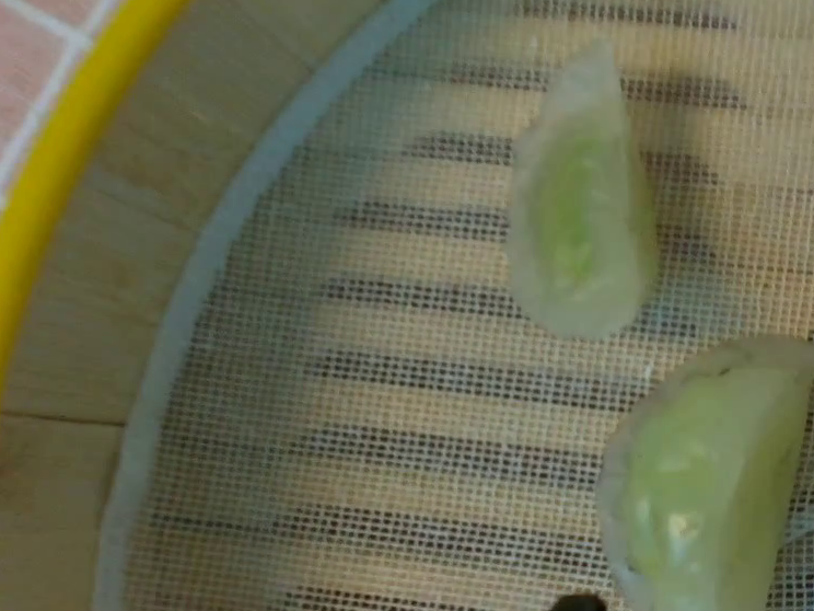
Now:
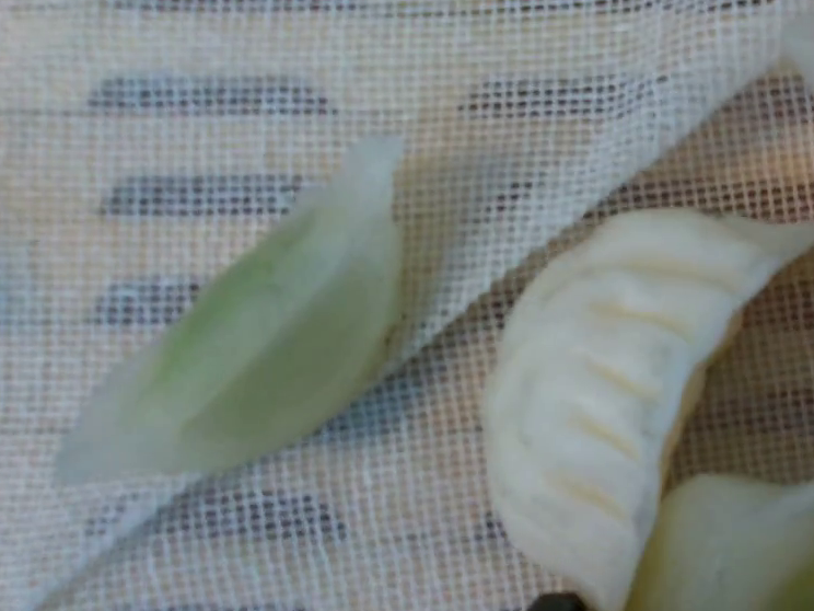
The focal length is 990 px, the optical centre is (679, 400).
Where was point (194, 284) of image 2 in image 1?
out of view
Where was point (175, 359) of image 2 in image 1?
out of view
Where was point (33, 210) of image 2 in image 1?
[774, 266]
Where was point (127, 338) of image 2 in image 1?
out of view
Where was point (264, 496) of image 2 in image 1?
out of view
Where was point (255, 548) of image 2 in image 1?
out of view
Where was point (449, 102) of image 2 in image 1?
out of view
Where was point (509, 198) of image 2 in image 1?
out of view
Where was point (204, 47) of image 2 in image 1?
out of view
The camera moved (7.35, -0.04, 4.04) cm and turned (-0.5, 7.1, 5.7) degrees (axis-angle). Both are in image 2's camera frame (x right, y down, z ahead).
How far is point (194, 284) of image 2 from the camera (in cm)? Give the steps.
Same point in image 1: out of view, so can't triangulate
Depth ≈ 12.5 cm
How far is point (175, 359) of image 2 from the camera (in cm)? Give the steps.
Same point in image 1: out of view, so can't triangulate
Depth ≈ 10.8 cm
